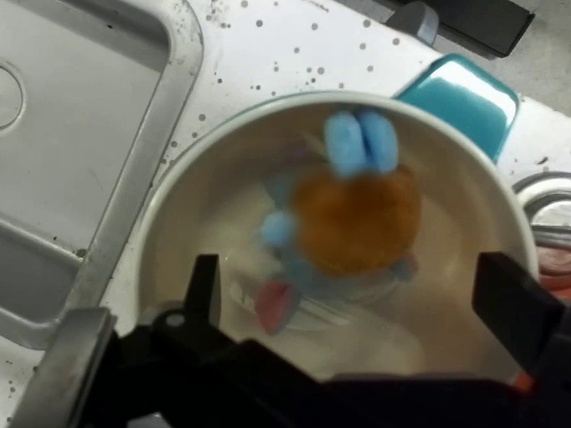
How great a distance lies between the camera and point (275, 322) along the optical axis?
0.696 feet

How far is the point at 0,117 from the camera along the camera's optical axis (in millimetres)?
287

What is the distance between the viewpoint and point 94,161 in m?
0.29

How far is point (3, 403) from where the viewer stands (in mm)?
245

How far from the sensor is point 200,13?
0.21 meters

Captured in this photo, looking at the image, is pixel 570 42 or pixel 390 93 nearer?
pixel 390 93

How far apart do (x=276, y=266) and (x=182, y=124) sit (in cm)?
7.8

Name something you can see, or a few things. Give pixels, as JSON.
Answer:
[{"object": "white pot", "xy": [193, 210]}]

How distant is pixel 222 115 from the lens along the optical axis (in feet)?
0.70

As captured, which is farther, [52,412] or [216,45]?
[216,45]

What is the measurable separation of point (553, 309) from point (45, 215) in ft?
0.92

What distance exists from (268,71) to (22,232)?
19.5 cm

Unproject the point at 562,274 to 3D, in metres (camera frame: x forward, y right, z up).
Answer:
(0.212, 0.121, -0.026)

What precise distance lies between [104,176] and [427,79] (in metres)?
0.20

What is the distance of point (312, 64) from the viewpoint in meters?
0.21

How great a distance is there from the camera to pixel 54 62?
0.28 metres

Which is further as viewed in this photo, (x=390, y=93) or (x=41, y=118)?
(x=41, y=118)

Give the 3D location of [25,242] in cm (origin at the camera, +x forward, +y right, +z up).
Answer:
(29.1, -16.3, -1.8)
